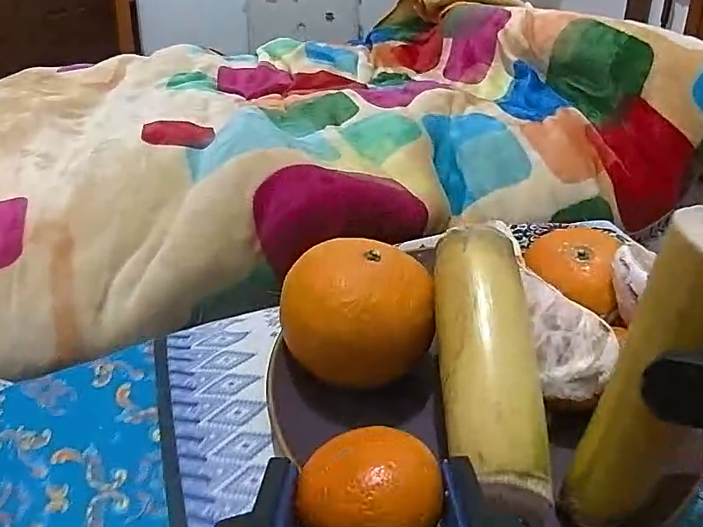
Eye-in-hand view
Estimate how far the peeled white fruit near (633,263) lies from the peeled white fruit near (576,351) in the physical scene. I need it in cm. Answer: 4.9
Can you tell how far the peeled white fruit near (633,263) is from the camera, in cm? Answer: 20.4
